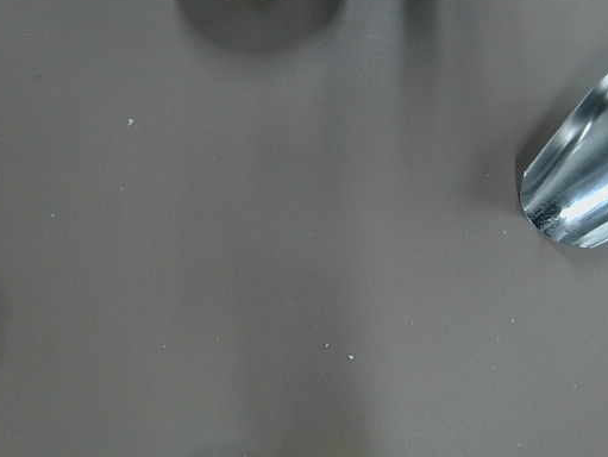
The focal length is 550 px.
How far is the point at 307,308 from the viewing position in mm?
411

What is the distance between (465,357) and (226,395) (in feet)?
0.588

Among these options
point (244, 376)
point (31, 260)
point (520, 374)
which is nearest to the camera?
point (520, 374)

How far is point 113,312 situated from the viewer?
0.432 m

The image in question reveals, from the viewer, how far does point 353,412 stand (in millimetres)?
402

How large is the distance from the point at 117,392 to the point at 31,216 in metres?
0.155

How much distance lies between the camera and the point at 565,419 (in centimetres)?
38.2

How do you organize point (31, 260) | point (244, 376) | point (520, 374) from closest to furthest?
point (520, 374)
point (244, 376)
point (31, 260)

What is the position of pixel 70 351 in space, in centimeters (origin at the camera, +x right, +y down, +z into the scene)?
(-18.0, 9.5, 43.5)

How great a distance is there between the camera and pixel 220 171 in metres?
0.427

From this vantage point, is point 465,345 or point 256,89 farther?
point 256,89

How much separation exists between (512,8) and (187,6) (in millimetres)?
250

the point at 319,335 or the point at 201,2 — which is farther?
the point at 201,2

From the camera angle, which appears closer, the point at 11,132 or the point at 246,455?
the point at 246,455

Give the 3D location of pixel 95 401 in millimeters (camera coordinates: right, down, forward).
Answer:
(-159, 133, 430)

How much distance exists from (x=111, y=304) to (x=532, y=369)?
0.318 metres

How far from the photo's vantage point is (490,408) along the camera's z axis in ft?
1.277

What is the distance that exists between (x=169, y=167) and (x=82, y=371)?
17.2cm

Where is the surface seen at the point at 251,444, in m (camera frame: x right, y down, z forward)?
(-0.039, 0.161, 0.411)

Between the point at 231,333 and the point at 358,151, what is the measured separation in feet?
0.550

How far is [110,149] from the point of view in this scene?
44.0 cm

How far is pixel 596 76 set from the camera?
1.286ft

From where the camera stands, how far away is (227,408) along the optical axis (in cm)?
41.5
